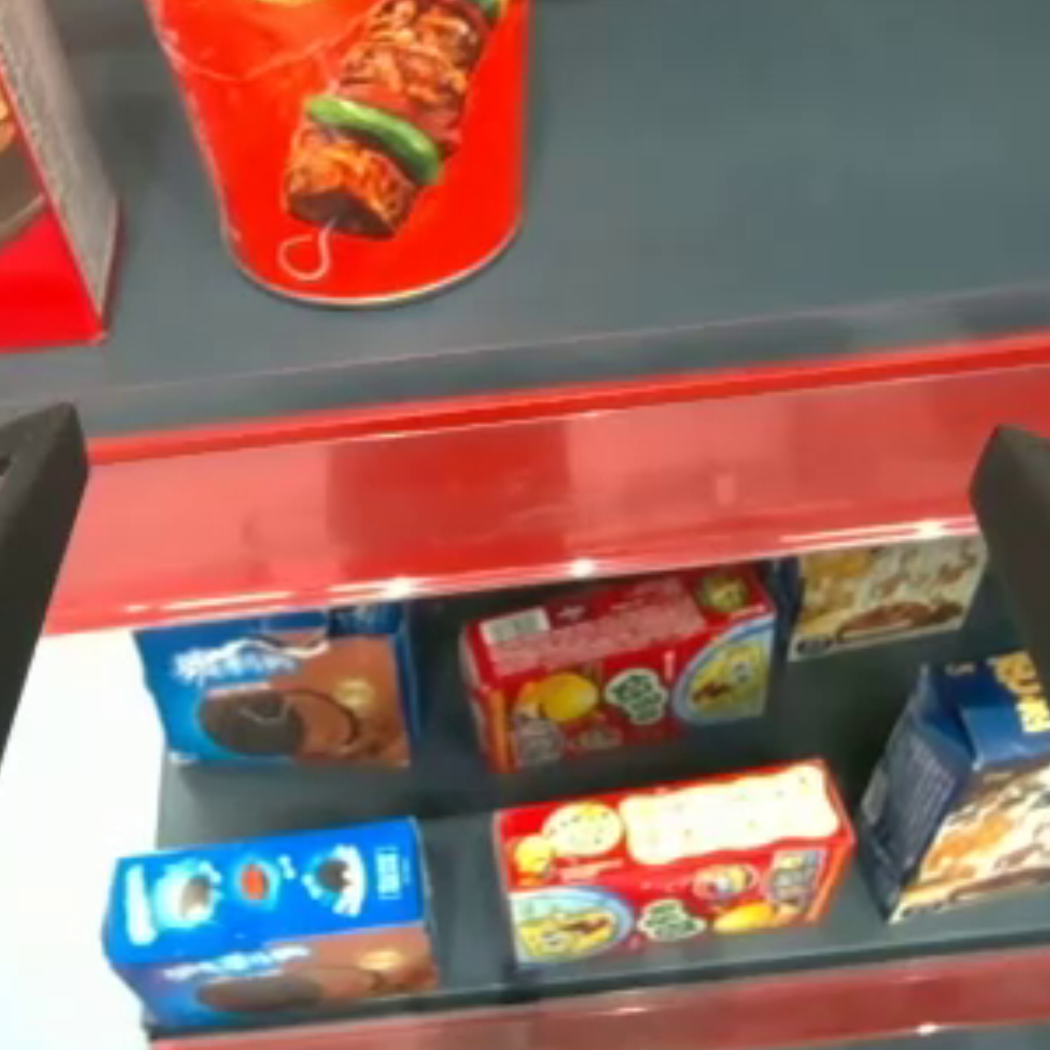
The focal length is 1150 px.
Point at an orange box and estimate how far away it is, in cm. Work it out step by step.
Position in the image: (666, 862)
Edges: (506, 891), (852, 834)
Apparent size = sqrt((852 - 506)**2 + (891 - 834)**2) = 351 px
Real size ~ 14.1 cm
Depth = focal length * real size / apparent size = 1150 * 14.1 / 351 = 46.2 cm
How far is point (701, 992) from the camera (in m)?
0.48
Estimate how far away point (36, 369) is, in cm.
23.0
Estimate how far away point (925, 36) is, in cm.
24.5
